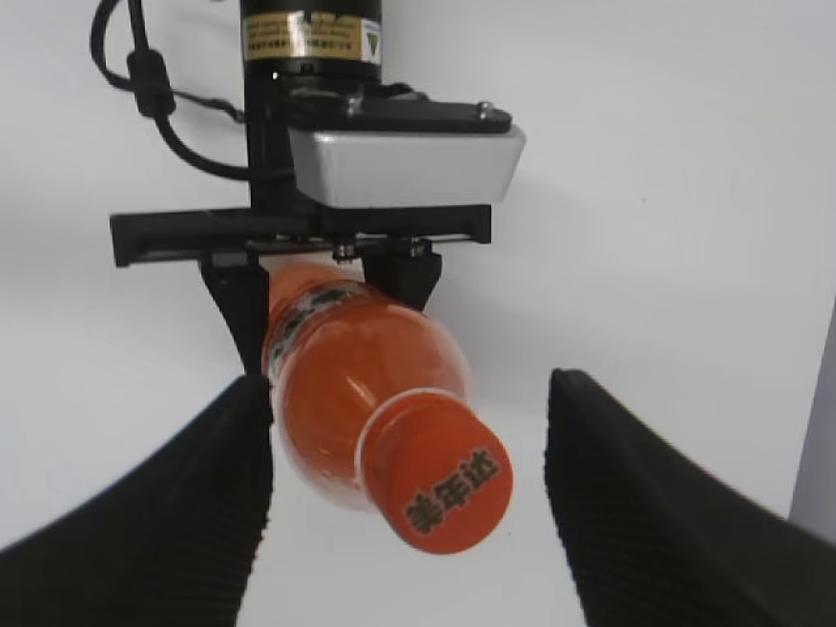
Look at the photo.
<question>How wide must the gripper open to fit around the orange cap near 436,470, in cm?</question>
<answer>2.8 cm</answer>
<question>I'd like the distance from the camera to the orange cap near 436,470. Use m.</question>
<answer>0.132 m</answer>
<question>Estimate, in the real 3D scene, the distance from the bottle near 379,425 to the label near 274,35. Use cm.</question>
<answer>16.2 cm</answer>
